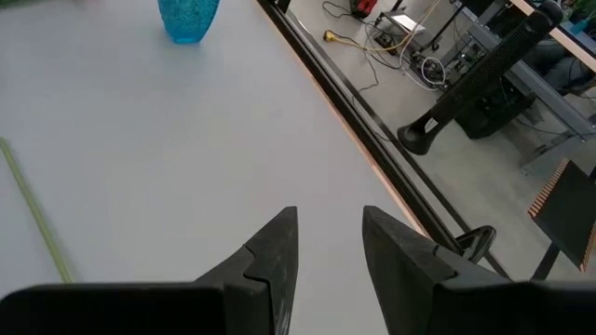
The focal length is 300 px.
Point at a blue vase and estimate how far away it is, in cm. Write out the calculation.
Position in the image: (187, 14)
Endpoints: (164, 21), (211, 21)
Apparent span = 211 - 164 = 47 px
True span ≈ 6.6 cm
Distance = focal length · true span / apparent span = 300 · 6.6 / 47 = 42.1 cm
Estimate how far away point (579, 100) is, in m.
2.40
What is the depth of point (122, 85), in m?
0.38
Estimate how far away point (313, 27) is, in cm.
285.7
